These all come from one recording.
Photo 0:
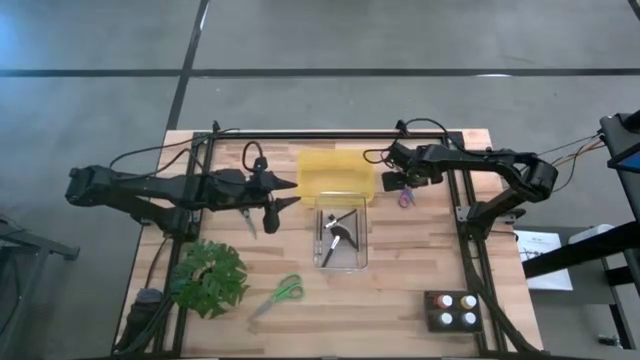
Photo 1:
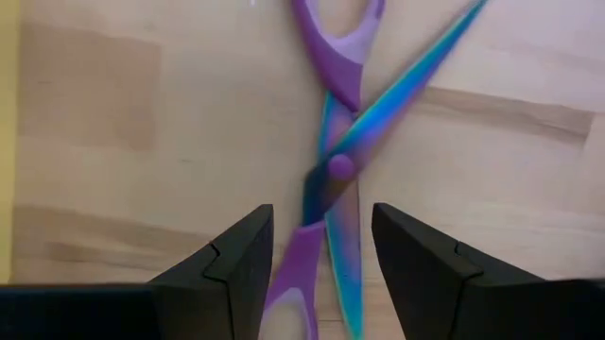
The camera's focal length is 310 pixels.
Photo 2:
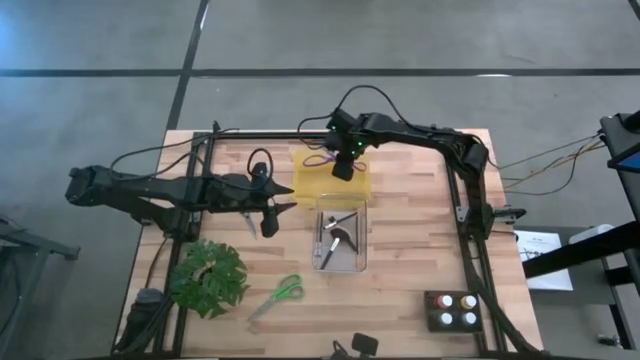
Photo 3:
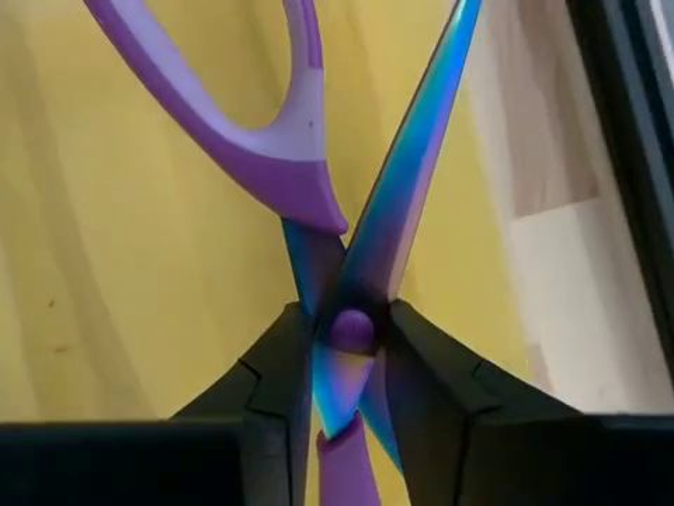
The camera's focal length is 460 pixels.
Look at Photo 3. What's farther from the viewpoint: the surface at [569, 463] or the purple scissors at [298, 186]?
the purple scissors at [298, 186]

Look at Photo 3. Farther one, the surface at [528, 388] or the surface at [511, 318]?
the surface at [511, 318]

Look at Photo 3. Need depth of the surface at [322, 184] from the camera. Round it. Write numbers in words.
ten centimetres

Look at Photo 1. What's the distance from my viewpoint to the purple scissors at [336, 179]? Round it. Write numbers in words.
thirteen centimetres

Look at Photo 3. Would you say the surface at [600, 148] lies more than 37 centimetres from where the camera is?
no

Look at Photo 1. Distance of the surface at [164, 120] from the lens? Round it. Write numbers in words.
thirteen centimetres

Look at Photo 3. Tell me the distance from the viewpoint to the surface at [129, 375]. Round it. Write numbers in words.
nineteen centimetres

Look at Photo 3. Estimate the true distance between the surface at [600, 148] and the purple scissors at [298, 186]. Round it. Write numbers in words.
seventeen centimetres

